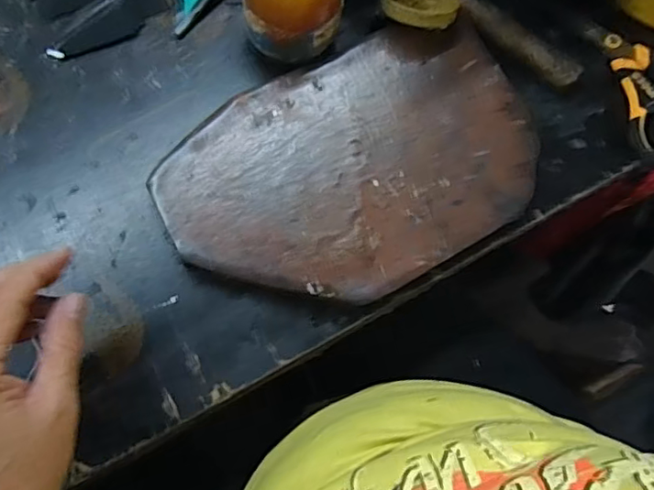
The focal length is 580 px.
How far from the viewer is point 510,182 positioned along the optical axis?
16.49 inches

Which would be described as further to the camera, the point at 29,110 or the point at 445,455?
the point at 29,110

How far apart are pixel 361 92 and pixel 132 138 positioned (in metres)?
0.173

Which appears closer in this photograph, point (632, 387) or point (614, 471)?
point (614, 471)

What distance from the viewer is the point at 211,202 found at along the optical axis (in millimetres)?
390

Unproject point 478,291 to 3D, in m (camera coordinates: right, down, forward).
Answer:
(0.268, 0.083, 1.059)

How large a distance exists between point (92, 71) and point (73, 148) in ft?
0.211

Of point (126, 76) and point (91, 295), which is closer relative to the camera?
point (91, 295)

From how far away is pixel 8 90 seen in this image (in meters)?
0.409

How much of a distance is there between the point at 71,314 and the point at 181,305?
0.104m

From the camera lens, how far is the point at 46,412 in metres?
0.269

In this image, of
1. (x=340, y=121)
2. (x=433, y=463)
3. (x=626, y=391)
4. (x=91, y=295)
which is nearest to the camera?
(x=433, y=463)

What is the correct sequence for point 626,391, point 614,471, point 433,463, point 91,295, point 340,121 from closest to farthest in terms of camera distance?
point 614,471 → point 433,463 → point 91,295 → point 340,121 → point 626,391

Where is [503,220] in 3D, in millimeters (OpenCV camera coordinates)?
(121, -18, 411)

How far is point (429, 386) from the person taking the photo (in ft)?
1.429

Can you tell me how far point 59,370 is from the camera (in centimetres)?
27.9

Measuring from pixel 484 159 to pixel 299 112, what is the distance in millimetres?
137

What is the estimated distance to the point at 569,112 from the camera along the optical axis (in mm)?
454

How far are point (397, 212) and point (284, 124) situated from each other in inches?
4.02

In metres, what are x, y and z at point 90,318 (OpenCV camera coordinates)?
(-0.159, 0.049, 0.377)

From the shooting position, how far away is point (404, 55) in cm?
43.9

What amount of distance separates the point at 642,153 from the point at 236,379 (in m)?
0.340

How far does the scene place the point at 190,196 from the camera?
0.388m
